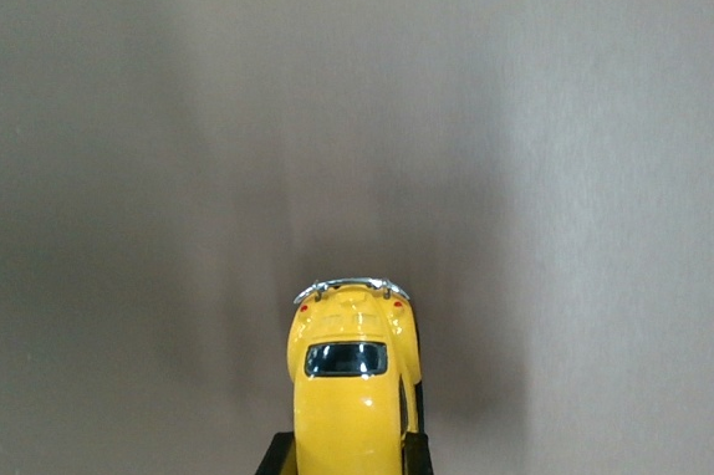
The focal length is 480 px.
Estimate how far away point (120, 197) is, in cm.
18.8
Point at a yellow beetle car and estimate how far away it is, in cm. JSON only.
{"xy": [352, 343], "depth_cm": 14.8}
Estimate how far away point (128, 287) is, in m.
0.193
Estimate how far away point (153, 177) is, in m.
0.184
